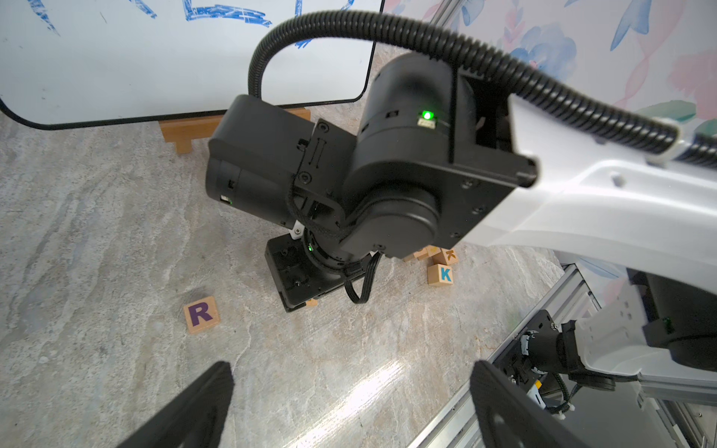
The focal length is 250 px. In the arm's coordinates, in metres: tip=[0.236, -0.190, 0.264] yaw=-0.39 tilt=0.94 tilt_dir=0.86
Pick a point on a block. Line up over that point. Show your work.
Block: pixel (200, 311)
Where the gripper would land: (271, 351)
Error right in the image ≈ -0.082 m
Error up in the image ≈ 0.037 m
Image right, in the arm's axes = (cos(yaw), sin(yaw)) = (cos(-0.39), sin(-0.39)) = (0.925, -0.380)
Image up, in the arm's axes = (-sin(yaw), cos(yaw)) = (0.380, 0.925)
Move = error right × image right + error up × image up = -0.082 × (0.925, -0.380) + 0.037 × (0.380, 0.925) = (-0.062, 0.065) m
Goal = tip + move = (0.236, -0.190) + (-0.062, 0.065) = (0.174, -0.125) m
Length of the move = √((-0.062)² + 0.065²) = 0.090 m
Lined up already (within 0.02 m)? 0.090 ≥ 0.02, so no
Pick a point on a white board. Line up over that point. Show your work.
White board: pixel (110, 61)
Where the gripper would land: (271, 351)
Error right in the image ≈ -0.192 m
Error up in the image ≈ 0.244 m
Image right, in the arm's axes = (cos(yaw), sin(yaw)) = (cos(-0.39), sin(-0.39)) = (0.925, -0.380)
Image up, in the arm's axes = (-sin(yaw), cos(yaw)) = (0.380, 0.925)
Move = error right × image right + error up × image up = -0.192 × (0.925, -0.380) + 0.244 × (0.380, 0.925) = (-0.085, 0.299) m
Goal = tip + move = (0.236, -0.190) + (-0.085, 0.299) = (0.151, 0.109) m
Length of the move = √((-0.085)² + 0.299²) = 0.311 m
Lined up already (within 0.02 m)? 0.311 ≥ 0.02, so no
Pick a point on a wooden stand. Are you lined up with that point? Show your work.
Wooden stand: pixel (180, 131)
Where the gripper would land: (271, 351)
Error right in the image ≈ -0.138 m
Error up in the image ≈ 0.226 m
Image right, in the arm's axes = (cos(yaw), sin(yaw)) = (cos(-0.39), sin(-0.39)) = (0.925, -0.380)
Image up, in the arm's axes = (-sin(yaw), cos(yaw)) = (0.380, 0.925)
Move = error right × image right + error up × image up = -0.138 × (0.925, -0.380) + 0.226 × (0.380, 0.925) = (-0.042, 0.261) m
Goal = tip + move = (0.236, -0.190) + (-0.042, 0.261) = (0.194, 0.071) m
Length of the move = √((-0.042)² + 0.261²) = 0.264 m
Lined up (within 0.02 m)? 0.264 ≥ 0.02, so no
